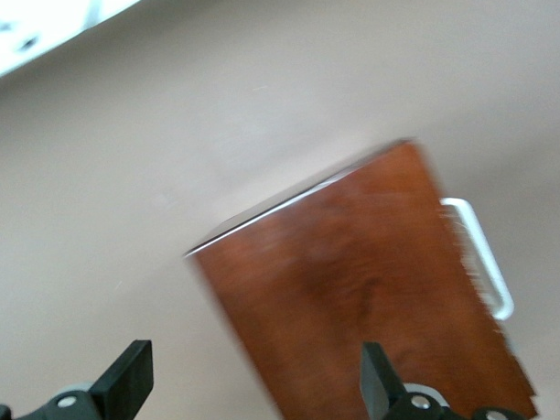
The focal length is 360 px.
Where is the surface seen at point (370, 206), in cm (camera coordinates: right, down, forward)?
(9.2, -0.4, 36.1)

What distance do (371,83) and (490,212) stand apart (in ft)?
0.93

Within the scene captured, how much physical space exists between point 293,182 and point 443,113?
0.26 metres

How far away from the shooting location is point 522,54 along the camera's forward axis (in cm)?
54.7

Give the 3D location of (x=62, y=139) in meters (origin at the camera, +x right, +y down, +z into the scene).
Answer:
(-0.344, -0.111, 0.559)

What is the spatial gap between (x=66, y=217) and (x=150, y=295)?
0.607 ft

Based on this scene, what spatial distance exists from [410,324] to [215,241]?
0.22 metres

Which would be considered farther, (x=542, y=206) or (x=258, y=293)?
(x=542, y=206)

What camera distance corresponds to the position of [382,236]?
364mm

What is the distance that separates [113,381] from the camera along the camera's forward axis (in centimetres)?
11.8

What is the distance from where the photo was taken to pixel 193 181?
0.57m

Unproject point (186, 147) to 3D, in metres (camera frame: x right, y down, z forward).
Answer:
(-0.148, -0.098, 0.560)

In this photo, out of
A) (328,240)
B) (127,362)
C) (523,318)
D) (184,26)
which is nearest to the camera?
(127,362)

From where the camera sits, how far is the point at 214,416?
60.3 cm

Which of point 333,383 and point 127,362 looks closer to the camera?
point 127,362

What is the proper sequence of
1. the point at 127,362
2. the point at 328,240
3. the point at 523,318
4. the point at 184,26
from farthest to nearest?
the point at 523,318 > the point at 184,26 > the point at 328,240 > the point at 127,362

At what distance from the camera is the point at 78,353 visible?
0.59 meters

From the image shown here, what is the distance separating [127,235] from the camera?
1.882ft

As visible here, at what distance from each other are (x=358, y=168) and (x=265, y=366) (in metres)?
0.23

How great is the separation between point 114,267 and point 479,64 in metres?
0.66

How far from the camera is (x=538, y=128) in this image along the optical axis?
55.8cm

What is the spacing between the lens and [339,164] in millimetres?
562

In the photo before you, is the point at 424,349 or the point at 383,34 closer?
the point at 424,349
